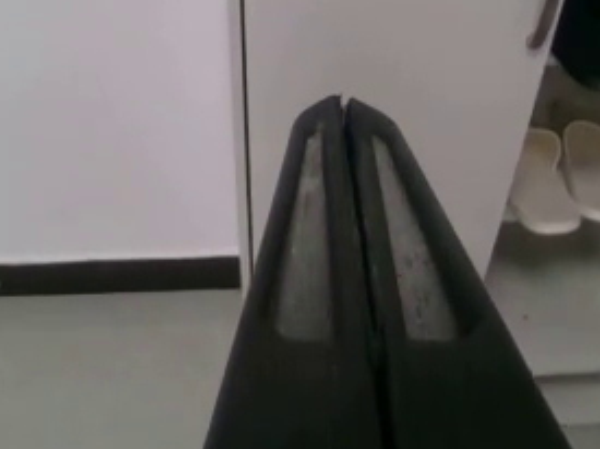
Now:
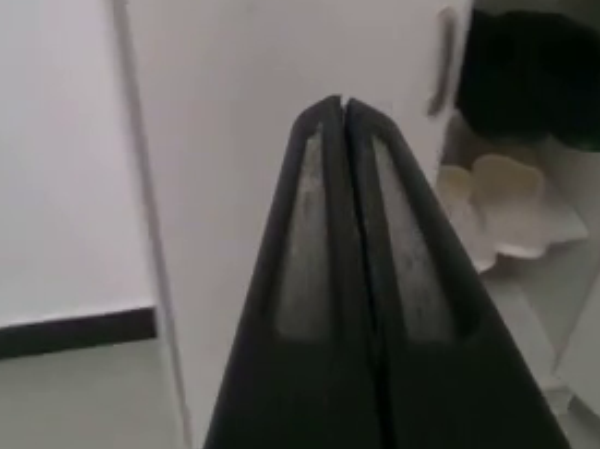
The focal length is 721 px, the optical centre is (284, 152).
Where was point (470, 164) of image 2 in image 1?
[559, 128]
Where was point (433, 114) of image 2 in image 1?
[533, 49]
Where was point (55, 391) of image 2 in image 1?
[131, 325]
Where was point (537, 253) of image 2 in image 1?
out of view
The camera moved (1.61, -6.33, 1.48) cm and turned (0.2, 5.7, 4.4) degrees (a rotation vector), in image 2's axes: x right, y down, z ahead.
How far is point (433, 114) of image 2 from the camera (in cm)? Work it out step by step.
Same point in image 1: (533, 49)
Lens distortion: small
With the camera's turn undone = (533, 49) rotated by (-0.2, -5.7, -4.4) degrees = (447, 39)
Shift in y = 39 − 114 = -75 px
Pixels from centre = 39 − 152 = -113 px
Depth = (focal length × move down − pixels from centre × move ahead) ÷ shift = (721 × (-6.33) − (-113) × 1.48) ÷ (-75) = (-4563.93 − (-167.24)) ÷ (-75) = -4396.69 ÷ (-75) = 58.6 cm
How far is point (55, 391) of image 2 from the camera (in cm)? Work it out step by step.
Same point in image 1: (131, 325)
Lens distortion: small
With the camera's turn undone = (131, 325) rotated by (-0.2, -5.7, -4.4) degrees = (68, 346)
Shift in y = 346 − 391 = -45 px
Pixels from centre = 346 − 152 = 194 px
Depth = (focal length × move down − pixels from centre × move ahead) ÷ shift = (721 × (-6.33) − 194 × 1.48) ÷ (-45) = (-4563.93 − 287.12) ÷ (-45) = -4851.05 ÷ (-45) = 107.8 cm
